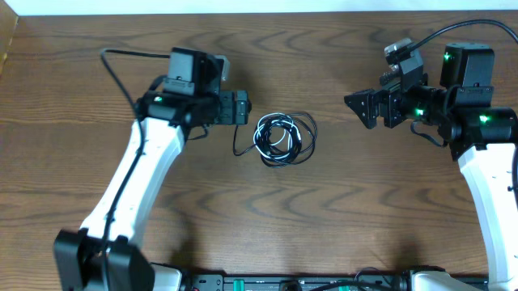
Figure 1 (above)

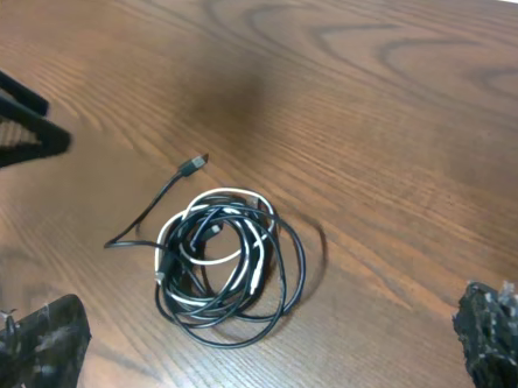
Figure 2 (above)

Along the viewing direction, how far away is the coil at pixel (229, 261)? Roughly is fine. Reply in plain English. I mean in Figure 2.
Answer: Roughly 39 cm.
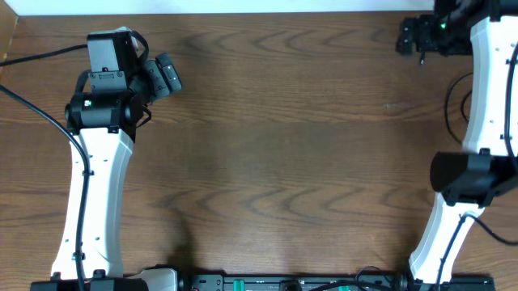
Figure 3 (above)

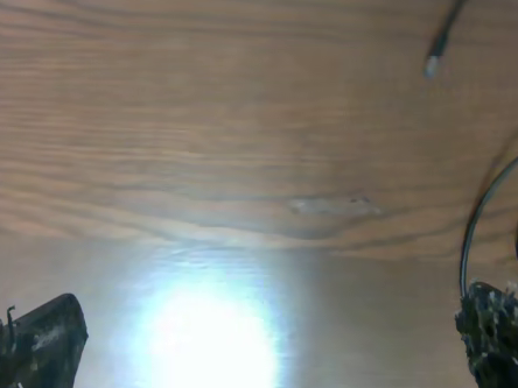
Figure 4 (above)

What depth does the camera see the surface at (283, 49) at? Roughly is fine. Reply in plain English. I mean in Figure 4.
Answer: The camera is 33 cm from the surface at (283, 49).
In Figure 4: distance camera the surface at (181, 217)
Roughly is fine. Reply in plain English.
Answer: 36 cm.
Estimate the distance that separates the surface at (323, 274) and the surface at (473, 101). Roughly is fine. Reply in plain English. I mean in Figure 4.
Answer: I'd say 20 cm.
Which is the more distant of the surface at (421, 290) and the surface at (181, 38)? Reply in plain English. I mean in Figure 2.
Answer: The surface at (181, 38), it's more distant.
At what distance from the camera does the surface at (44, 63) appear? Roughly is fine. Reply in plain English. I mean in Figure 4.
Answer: Close to 36 cm.
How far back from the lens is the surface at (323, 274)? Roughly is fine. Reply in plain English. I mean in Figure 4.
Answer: The surface at (323, 274) sits about 35 cm away.
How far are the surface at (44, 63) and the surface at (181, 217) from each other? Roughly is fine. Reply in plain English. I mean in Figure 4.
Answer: It's about 20 cm.
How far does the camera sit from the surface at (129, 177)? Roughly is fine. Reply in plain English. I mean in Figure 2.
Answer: Estimated at 48 cm.
